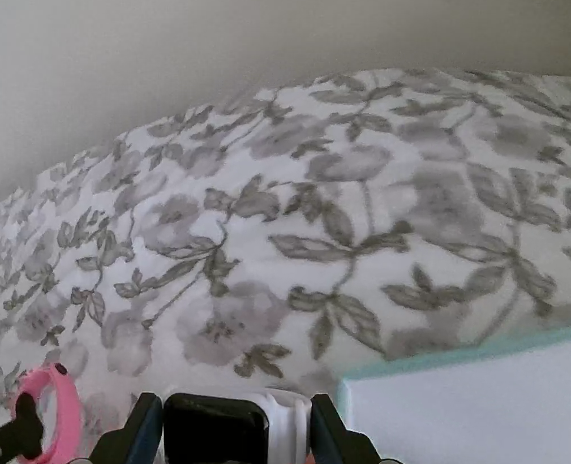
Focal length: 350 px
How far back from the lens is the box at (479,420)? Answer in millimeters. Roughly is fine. Approximately 139 mm.
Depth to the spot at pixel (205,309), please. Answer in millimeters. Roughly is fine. Approximately 226 mm.
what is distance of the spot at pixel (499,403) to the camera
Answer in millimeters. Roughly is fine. Approximately 140 mm.
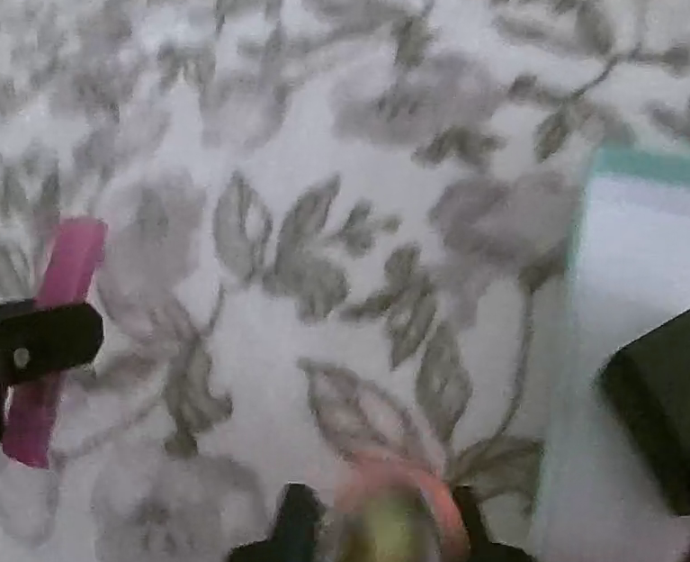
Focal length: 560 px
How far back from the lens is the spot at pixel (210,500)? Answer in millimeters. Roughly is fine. Approximately 171 mm.
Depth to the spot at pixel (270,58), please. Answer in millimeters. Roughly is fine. Approximately 273 mm.
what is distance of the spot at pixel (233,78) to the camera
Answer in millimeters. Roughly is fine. Approximately 273 mm.
